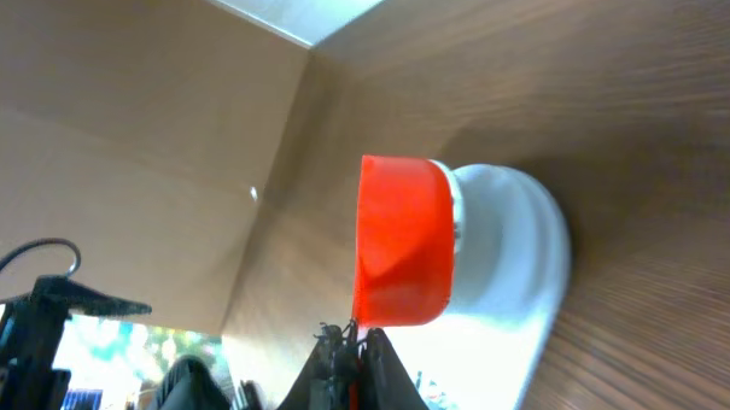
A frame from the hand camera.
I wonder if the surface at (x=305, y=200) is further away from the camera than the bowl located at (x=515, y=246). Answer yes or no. yes
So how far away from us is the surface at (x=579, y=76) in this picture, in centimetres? around 30.2 cm
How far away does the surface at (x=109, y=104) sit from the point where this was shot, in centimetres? around 89.2 cm
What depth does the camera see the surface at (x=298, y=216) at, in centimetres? around 76.7 cm
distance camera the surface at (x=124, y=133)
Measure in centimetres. around 91.3 cm
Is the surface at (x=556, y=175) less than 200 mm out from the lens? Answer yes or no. no
